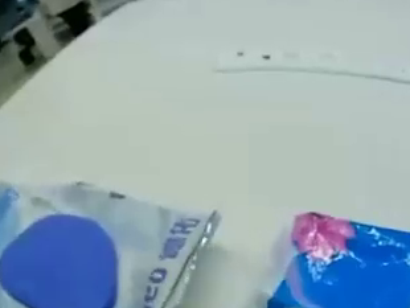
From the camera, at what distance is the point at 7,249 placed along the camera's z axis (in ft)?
0.531

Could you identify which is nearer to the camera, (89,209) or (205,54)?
(89,209)

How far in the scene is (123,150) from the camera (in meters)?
0.235

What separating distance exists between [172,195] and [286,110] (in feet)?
0.387

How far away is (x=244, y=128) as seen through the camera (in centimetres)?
21.9

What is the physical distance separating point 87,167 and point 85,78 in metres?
0.228

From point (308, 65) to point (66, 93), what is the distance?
331mm

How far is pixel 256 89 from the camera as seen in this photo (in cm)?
25.7

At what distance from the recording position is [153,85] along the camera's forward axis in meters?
0.310

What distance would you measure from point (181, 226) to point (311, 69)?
220mm

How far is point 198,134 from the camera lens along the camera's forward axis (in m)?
0.226

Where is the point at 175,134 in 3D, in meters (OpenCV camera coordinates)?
(-0.024, -0.017, 0.233)

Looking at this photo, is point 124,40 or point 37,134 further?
point 124,40

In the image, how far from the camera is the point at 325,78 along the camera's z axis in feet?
0.823

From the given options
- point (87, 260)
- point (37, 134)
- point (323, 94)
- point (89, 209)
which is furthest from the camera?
point (37, 134)

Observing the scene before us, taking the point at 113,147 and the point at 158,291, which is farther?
the point at 113,147

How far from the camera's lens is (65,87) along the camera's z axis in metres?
0.401

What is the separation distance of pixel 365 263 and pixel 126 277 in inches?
5.05

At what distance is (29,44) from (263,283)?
4.446 metres

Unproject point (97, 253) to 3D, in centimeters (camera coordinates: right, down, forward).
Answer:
(-6.2, 5.7, 14.7)

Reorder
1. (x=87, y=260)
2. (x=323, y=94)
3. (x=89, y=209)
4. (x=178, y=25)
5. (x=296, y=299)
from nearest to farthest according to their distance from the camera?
1. (x=296, y=299)
2. (x=87, y=260)
3. (x=89, y=209)
4. (x=323, y=94)
5. (x=178, y=25)

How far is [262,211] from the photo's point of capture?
0.531 ft

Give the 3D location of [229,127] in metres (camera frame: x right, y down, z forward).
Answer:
(0.020, -0.021, 0.224)
